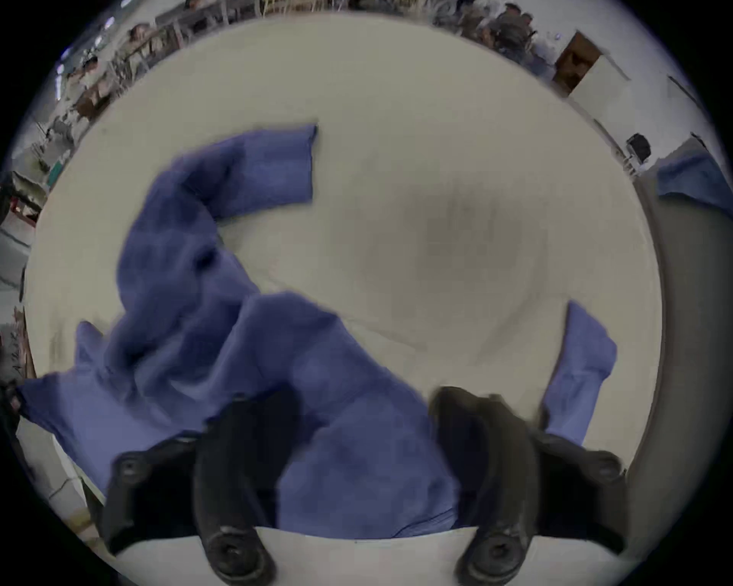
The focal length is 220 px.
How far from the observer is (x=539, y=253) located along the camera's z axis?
0.146 metres

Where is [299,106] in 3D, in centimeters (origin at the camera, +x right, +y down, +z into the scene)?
(-6.3, -17.7, 14.8)

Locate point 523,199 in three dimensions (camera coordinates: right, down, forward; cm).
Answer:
(14.3, -8.5, 15.1)

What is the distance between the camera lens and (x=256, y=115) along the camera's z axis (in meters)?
0.147

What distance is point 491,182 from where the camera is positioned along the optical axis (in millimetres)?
150

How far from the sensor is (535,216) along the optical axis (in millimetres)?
150

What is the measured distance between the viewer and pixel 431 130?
0.503 ft

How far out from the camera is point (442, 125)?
0.512 feet

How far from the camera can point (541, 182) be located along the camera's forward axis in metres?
0.157

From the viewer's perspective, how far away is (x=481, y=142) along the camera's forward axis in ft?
0.517

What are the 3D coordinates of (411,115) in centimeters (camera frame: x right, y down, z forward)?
(4.2, -16.6, 15.5)

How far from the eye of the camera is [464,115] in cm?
16.5
